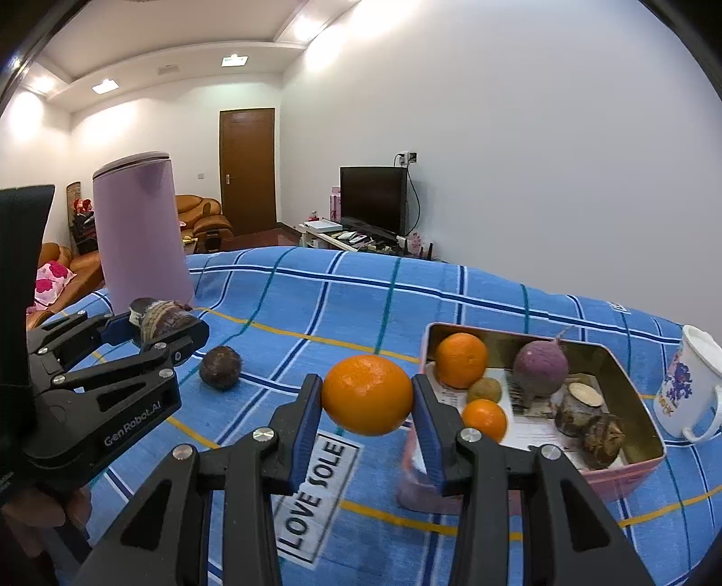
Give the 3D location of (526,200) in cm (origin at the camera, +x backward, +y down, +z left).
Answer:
(-106.5, -51.6, -76.1)

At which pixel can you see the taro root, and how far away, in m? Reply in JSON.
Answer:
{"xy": [160, 316], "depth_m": 0.134}

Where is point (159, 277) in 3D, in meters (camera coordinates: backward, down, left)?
(-0.281, -0.042, 0.261)

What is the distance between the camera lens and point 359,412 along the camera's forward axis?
97 millimetres

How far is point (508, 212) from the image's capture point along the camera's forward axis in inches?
45.89

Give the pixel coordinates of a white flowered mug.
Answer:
(691, 388)

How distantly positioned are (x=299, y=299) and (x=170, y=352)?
209 millimetres

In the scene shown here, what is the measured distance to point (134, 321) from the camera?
0.13m

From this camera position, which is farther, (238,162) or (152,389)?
(238,162)

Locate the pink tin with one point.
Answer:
[632, 473]

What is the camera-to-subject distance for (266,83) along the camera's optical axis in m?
3.08

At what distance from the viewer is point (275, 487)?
0.06m

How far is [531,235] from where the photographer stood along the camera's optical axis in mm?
1097

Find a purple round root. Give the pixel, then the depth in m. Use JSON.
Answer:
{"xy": [542, 368], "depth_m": 0.189}

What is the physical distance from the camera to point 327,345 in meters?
0.28

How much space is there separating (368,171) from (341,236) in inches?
20.45

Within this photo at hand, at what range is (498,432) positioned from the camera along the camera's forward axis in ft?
0.51

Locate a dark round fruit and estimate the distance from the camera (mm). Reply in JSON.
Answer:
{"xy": [220, 368], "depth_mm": 211}

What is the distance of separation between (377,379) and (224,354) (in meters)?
0.18

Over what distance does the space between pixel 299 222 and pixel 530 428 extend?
12.146 ft

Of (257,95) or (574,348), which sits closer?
(574,348)

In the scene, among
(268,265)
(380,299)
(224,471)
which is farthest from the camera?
(268,265)
